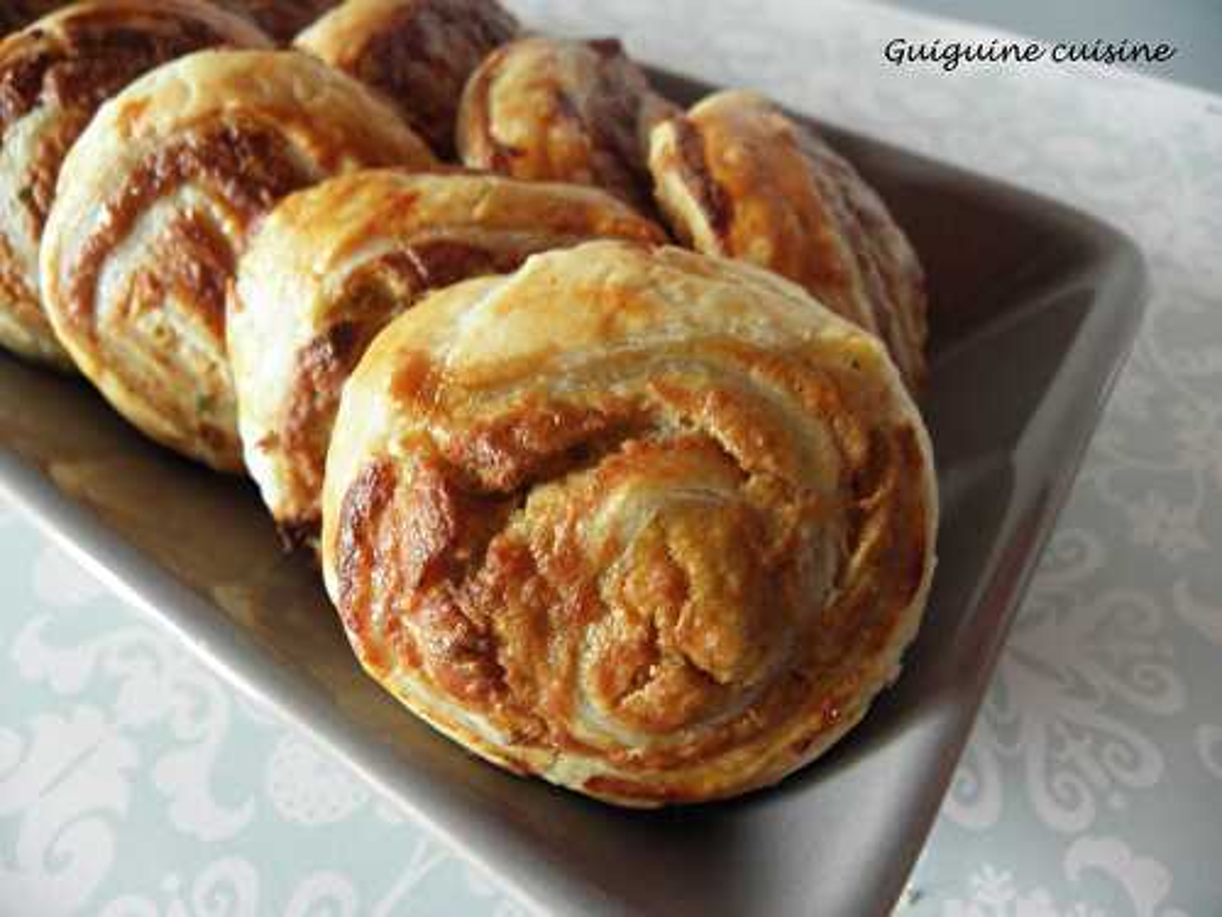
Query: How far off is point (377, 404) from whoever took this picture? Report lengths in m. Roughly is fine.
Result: 0.19 metres
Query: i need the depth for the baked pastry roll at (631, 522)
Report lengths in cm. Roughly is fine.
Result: 18 centimetres
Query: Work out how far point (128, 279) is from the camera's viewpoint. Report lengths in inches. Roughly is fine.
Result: 8 inches
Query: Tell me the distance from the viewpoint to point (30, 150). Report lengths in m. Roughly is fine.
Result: 0.22 metres
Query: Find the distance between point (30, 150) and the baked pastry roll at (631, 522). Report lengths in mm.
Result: 97 millimetres
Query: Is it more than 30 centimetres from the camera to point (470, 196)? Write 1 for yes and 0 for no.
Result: 0
